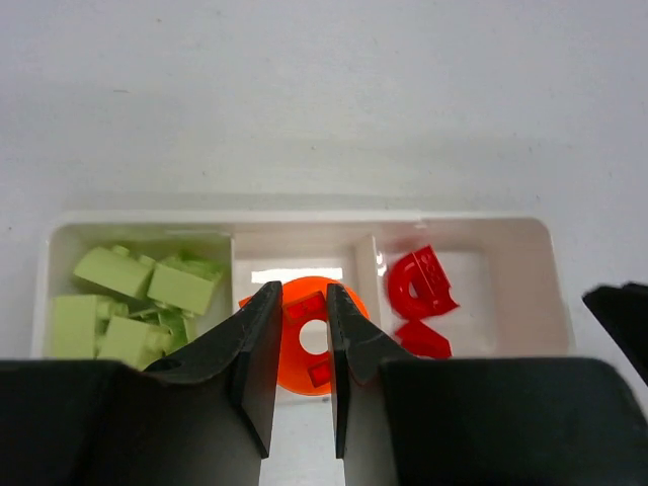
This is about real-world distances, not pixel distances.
how far is it the point at [240, 171] to the point at [291, 185] 37mm
Which one is deeper in the image, the point at [42, 404] or the point at [284, 142]? the point at [284, 142]
is the point at [51, 241] nearer to camera compared to the point at [291, 185]
Reply YES or NO. YES
From the camera's viewpoint, is the point at [434, 450] closer in than the point at [240, 171]? Reply YES or NO. YES
The point at [373, 123]: more than 700mm from the lens or not? Reply YES or NO. NO
